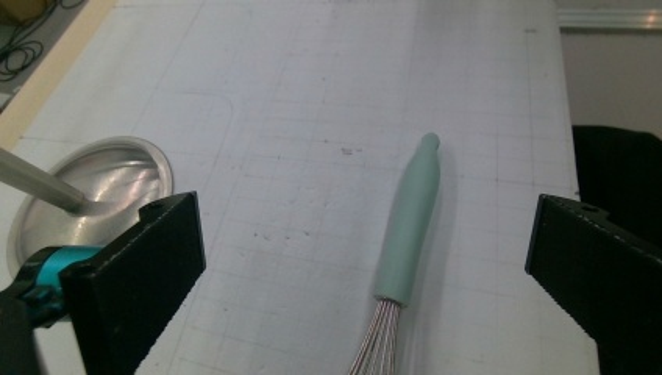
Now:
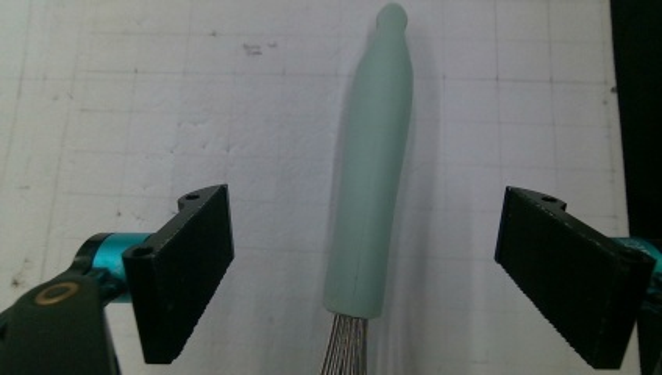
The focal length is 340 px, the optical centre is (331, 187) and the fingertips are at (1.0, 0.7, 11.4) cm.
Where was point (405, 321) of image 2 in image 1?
[426, 322]
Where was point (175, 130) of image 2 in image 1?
[296, 191]
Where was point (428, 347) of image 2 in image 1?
[440, 344]
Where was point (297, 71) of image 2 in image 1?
[372, 165]
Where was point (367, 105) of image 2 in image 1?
[411, 185]
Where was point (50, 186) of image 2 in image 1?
[220, 214]
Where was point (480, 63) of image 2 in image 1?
[486, 169]
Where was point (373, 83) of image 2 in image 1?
[415, 174]
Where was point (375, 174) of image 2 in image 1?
[412, 222]
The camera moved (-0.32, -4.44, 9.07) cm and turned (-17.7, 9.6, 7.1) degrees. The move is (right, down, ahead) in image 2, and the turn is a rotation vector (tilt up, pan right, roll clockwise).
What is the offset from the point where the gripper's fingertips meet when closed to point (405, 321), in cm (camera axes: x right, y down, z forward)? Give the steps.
Match in image 1: (426, 322)
Lens distortion: small
With the camera's turn undone = (426, 322) rotated by (17.7, -9.6, -7.1) degrees = (371, 200)
Parallax in y = 200 - 321 = -121 px
Pixels from centre = 200 - 187 = 13 px
Depth = (focal length * move down - pixels from centre * move ahead) / parallax = (340 * (-4.44) - 13 * 9.07) / (-121) = (-1509.6 - 117.91) / (-121) = -1627.51 / (-121) = 13.5 cm
Right of the camera = (x - centre x) * depth / focal length = (405 - 331) * 13.5 / 340 = 2.9 cm
Down from the camera = (y - centre y) * depth / focal length = (321 - 187) * 13.5 / 340 = 5.3 cm
From the fingertips = (right, down, depth) - fingertips = (2.9, 5.3, 13.5) - (1.0, 0.7, 11.4) = (1.9, 4.6, 2.1) cm
If I closed now, would that point be between the fingertips? no
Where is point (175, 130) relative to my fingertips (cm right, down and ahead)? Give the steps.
Match in image 1: (296, 191)
Lens distortion: small
With the camera's turn undone = (296, 191) rotated by (17.7, -9.6, -7.1) degrees = (228, 90)
Parallax in x = 228 - 175 = 53 px
Pixels from centre = 228 - 331 = -103 px
Depth = (focal length * move right - pixels from centre * move ahead) / parallax = (340 * (-0.32) - (-103) * 9.07) / 53 = (-108.8 - (-934.21)) / 53 = 825.41 / 53 = 15.6 cm
Right of the camera = (x - centre x) * depth / focal length = (175 - 331) * 15.6 / 340 = -7.2 cm
Down from the camera = (y - centre y) * depth / focal length = (130 - 187) * 15.6 / 340 = -2.6 cm
From the fingertips = (right, down, depth) - fingertips = (-7.2, -2.6, 15.6) - (1.0, 0.7, 11.4) = (-8.2, -3.3, 4.2) cm
If I closed now, would that point be between the fingertips? no
